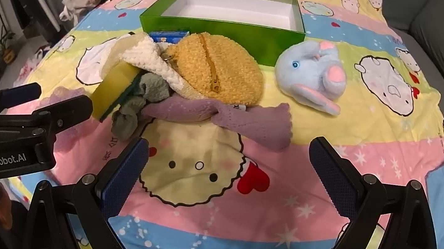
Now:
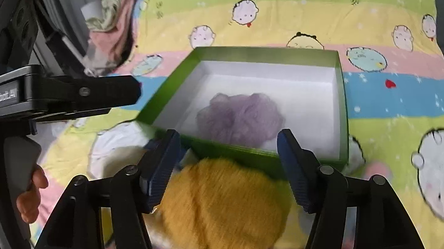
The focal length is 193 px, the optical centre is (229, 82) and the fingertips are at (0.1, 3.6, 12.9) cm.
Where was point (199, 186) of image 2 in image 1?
[205, 40]
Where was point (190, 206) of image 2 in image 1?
[201, 49]
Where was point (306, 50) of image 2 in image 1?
out of view
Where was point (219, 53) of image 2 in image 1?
out of view
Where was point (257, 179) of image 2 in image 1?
[242, 47]
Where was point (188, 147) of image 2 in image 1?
[187, 30]
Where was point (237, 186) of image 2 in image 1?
[230, 46]
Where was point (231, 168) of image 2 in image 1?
[224, 38]
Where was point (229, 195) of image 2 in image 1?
[226, 49]
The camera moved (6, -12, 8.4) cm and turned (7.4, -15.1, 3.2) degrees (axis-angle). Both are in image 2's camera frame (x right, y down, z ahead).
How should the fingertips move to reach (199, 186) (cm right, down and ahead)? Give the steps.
Match in image 1: (205, 40)
Lens distortion: too large to triangulate
Depth ≈ 16.0 cm
Right of the camera ≈ -2.8 cm
Down from the camera ≈ 9.7 cm
From the fingertips = (right, down, depth) − fingertips = (-2.8, 9.7, 16.0) − (0.1, 3.6, 12.9) = (-2.9, 6.1, 3.1) cm
Is that point where the fingertips would close? no
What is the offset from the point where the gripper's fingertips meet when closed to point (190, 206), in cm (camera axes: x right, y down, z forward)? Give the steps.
Match in image 1: (201, 49)
Lens distortion: too large to triangulate
Depth ≈ 14.2 cm
Right of the camera ≈ -3.5 cm
Down from the camera ≈ 10.9 cm
From the fingertips = (right, down, depth) − fingertips = (-3.5, 10.9, 14.2) − (0.1, 3.6, 12.9) = (-3.6, 7.3, 1.3) cm
Is that point where the fingertips would close? no
